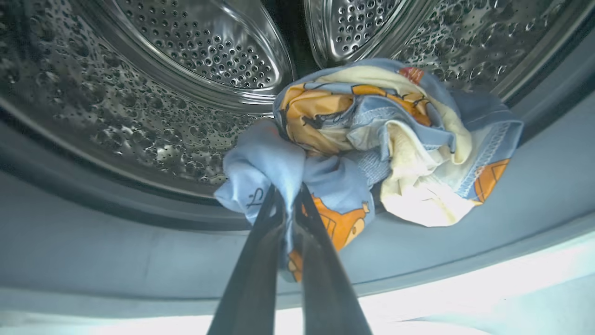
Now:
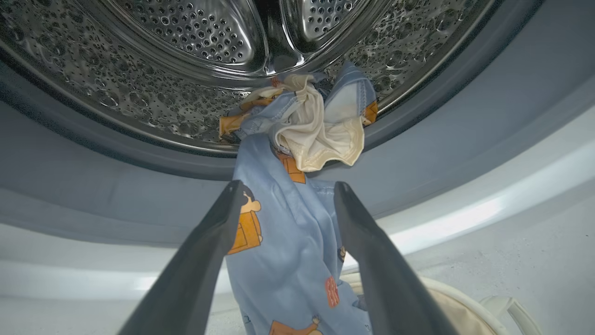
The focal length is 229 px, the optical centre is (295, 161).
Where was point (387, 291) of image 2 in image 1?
on the gripper
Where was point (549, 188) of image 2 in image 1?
out of view
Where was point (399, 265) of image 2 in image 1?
on the gripper
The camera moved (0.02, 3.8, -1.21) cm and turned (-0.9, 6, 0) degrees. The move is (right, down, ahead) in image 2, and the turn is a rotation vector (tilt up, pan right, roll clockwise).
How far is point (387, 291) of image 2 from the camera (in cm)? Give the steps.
In image 1: it moves with the camera, so can't triangulate
Depth ≈ 6.1 cm
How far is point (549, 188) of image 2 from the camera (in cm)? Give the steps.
In image 1: out of view, so can't triangulate
Depth ≈ 17.5 cm
